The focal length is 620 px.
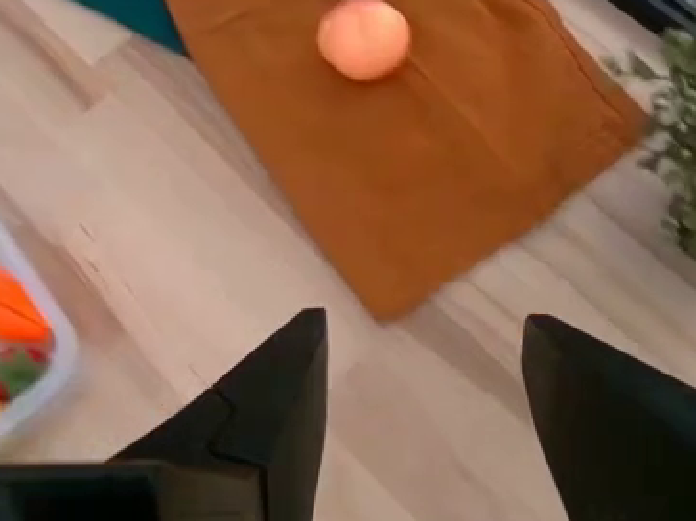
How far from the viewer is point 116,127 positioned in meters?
0.407

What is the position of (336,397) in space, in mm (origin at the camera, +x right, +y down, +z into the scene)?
(-6, 76, 351)

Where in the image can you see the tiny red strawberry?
(8, 376)

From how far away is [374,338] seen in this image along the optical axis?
361 millimetres

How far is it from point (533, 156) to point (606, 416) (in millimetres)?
327

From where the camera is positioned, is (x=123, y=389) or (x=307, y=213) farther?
(x=307, y=213)

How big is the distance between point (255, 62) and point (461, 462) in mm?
281

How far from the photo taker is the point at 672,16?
16.20 inches

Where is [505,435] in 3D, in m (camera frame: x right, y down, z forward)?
(0.086, 0.096, 0.343)

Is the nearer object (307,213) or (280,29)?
(307,213)

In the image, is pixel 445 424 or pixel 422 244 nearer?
pixel 445 424

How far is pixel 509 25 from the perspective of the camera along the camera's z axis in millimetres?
418

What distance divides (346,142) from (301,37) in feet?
0.281

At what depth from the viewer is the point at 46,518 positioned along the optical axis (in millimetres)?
37

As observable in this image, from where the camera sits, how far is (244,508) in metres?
0.055

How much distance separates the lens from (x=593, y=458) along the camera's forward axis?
0.084 meters

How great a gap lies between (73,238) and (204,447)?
0.358 meters

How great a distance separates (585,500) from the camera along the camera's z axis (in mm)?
87
